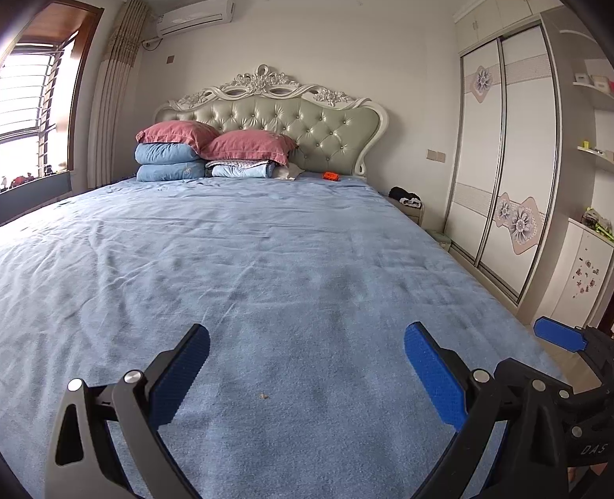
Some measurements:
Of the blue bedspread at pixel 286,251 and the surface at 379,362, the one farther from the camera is the blue bedspread at pixel 286,251.
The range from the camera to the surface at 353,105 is 170.3 cm.
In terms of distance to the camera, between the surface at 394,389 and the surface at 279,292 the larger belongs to the surface at 279,292.
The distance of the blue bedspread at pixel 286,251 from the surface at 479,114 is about 209.6 cm.
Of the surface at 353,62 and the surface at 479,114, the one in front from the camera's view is the surface at 479,114.
